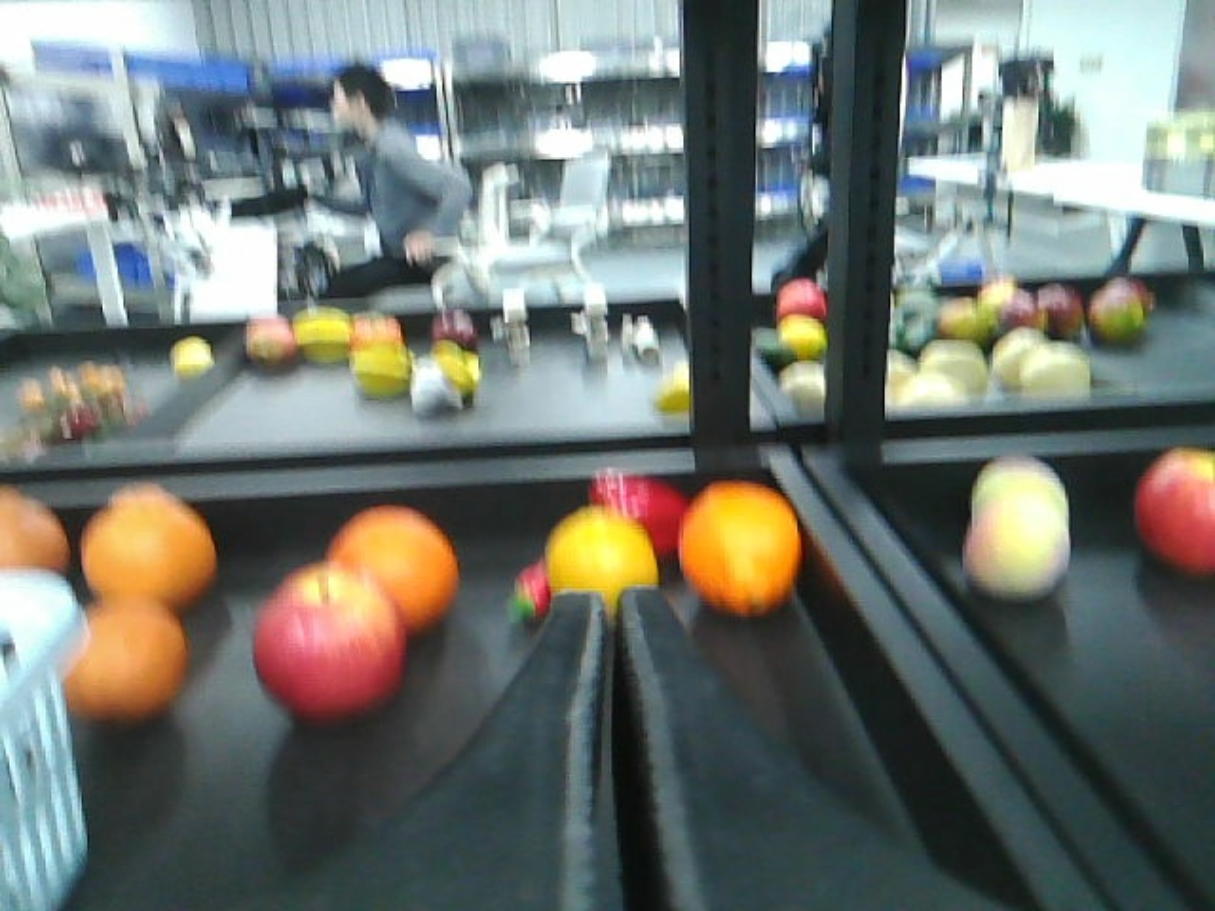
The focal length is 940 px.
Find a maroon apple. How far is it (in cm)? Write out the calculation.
Pixel: (331, 631)
Endpoints: (275, 592), (384, 701)
Apparent size = √((384 - 275)² + (701 - 592)²) = 154 px
Real size ≈ 10.1 cm
Depth = focal length × real size / apparent size = 940 × 10.1 / 154 = 61.6 cm
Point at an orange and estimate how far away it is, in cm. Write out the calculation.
Pixel: (741, 536)
Endpoints: (680, 548), (800, 548)
Apparent size = 800 - 680 = 120 px
Real size ≈ 9.2 cm
Depth = focal length × real size / apparent size = 940 × 9.2 / 120 = 72.1 cm
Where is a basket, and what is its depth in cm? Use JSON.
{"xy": [40, 615], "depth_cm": 50.7}
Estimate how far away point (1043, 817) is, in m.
0.46
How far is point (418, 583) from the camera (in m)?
0.70
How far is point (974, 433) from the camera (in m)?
0.94
